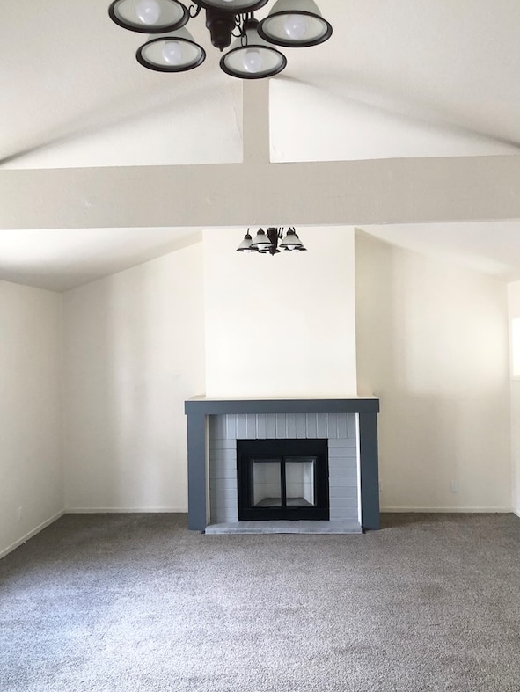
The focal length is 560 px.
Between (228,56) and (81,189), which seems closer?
(228,56)

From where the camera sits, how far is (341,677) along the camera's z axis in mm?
2958

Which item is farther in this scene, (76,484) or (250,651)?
(76,484)

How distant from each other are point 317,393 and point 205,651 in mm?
2775

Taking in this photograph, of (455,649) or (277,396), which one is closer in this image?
(455,649)

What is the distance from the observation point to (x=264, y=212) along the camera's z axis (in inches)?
113

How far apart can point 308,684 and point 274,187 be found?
2.54m

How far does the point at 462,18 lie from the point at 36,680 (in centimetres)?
371

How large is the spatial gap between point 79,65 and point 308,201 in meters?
1.23

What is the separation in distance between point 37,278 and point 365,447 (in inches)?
134

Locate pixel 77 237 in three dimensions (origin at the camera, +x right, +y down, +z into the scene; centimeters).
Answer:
(-135, -80, 416)

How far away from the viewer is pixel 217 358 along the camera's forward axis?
221 inches

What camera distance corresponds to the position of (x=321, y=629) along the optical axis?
11.4ft

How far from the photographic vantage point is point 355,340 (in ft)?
18.1

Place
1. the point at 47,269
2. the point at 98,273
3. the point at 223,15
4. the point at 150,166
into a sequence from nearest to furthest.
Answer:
1. the point at 223,15
2. the point at 150,166
3. the point at 47,269
4. the point at 98,273

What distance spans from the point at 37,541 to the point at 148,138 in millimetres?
3780

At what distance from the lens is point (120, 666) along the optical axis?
10.2ft

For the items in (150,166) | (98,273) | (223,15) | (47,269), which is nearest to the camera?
(223,15)

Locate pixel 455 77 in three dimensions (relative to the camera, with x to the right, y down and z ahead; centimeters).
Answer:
(89, -123, 255)

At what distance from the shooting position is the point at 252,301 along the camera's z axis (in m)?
5.61

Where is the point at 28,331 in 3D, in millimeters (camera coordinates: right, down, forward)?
(-2185, -142, 5316)

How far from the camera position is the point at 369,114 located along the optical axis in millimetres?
3130

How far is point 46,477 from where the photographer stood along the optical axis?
5.67 metres
